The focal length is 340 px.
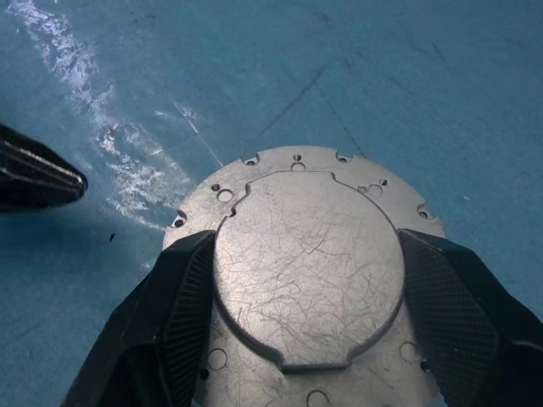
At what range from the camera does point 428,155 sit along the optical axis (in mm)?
163

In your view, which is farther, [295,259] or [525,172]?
[525,172]

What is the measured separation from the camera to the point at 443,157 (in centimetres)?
16.3

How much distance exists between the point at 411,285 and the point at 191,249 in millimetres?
60

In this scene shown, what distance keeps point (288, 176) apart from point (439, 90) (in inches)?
4.81

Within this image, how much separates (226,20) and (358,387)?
201 mm

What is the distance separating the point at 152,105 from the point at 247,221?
10.4 centimetres

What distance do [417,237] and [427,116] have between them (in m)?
0.107

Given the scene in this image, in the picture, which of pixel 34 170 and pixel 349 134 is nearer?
pixel 34 170

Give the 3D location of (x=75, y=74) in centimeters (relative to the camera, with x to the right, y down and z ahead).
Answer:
(-10.4, -7.1, 17.9)

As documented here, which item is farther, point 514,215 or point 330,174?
point 514,215

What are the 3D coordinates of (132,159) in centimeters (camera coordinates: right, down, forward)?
(-6.5, -2.2, 15.9)

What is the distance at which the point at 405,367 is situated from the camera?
83mm

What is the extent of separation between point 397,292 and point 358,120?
0.106 meters

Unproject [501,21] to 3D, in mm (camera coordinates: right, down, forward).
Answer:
(144, -114, 205)

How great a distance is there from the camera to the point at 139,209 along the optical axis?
15.0cm

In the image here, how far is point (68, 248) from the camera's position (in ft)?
0.459

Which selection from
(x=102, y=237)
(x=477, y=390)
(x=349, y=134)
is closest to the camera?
(x=477, y=390)

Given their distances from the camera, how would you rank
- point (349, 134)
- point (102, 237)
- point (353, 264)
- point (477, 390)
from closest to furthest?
1. point (477, 390)
2. point (353, 264)
3. point (102, 237)
4. point (349, 134)

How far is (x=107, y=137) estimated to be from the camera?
0.163 metres

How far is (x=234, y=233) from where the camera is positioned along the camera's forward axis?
101mm

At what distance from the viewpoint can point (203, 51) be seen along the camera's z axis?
0.189 meters

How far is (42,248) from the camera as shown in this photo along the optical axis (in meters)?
0.139
